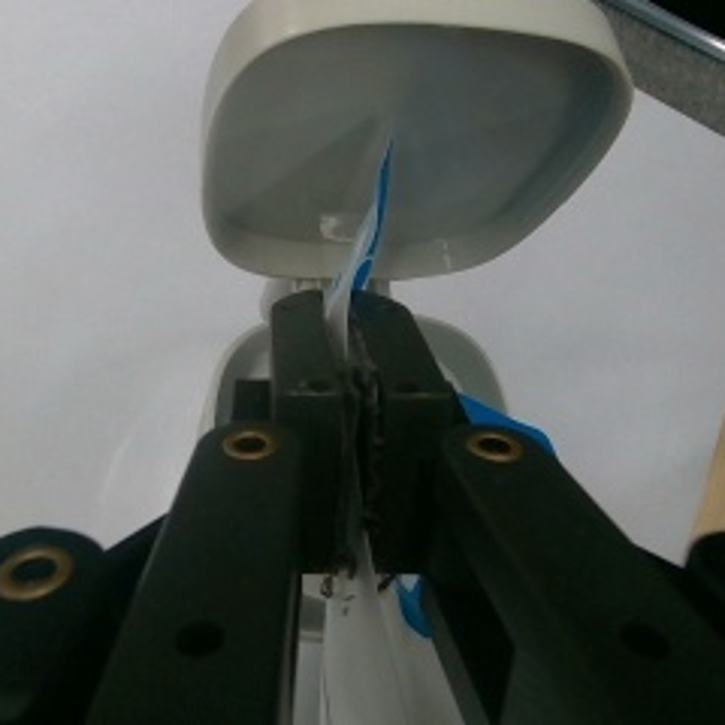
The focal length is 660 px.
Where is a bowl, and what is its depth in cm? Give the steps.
Position in the image: (421, 137)
Opposite edges: (203, 140), (614, 140)
Size in pixels = 614 - 203 = 411 px
Physical size ≈ 7.4 cm
Depth = focal length · physical size / size in pixels = 660 · 7.4 / 411 = 11.9 cm
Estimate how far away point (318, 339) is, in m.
0.105
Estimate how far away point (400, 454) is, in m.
0.086
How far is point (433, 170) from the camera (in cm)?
12.7
